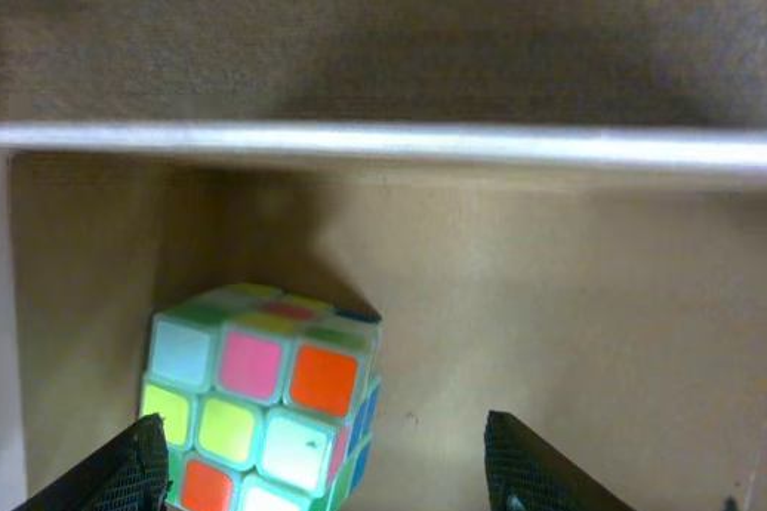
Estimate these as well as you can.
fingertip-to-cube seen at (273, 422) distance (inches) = 1.2
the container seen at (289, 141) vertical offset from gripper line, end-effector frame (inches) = up 2.3
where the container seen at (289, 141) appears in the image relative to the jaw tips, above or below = above
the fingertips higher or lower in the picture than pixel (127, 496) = higher
